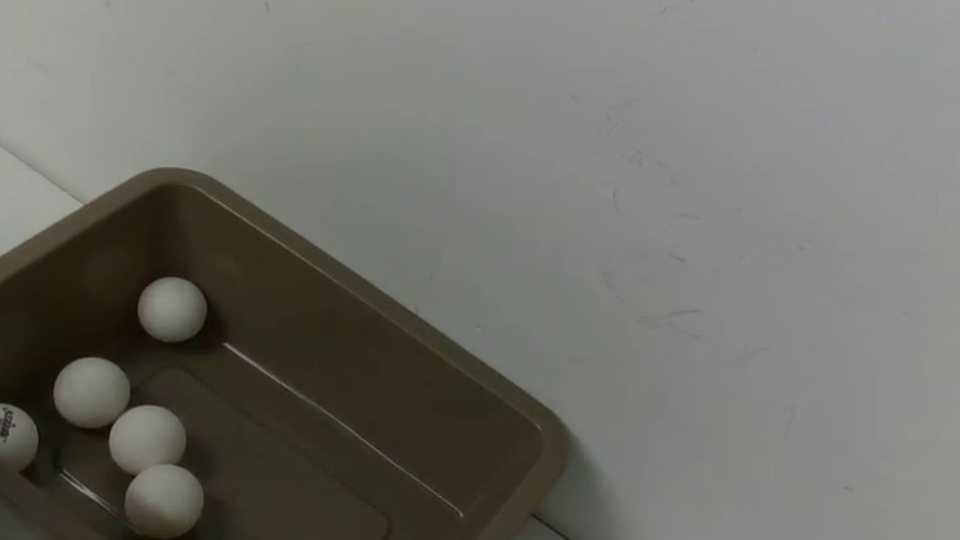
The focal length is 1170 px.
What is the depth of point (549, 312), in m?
0.629
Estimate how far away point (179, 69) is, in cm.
67.5
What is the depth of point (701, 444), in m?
0.623
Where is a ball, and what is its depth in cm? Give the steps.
Location: (92, 382)
Endpoints: (91, 358), (91, 427)
Apparent size = 427 - 358 = 69 px
Physical size ~ 4.0 cm
Depth = focal length * physical size / apparent size = 1170 * 4.0 / 69 = 67.8 cm
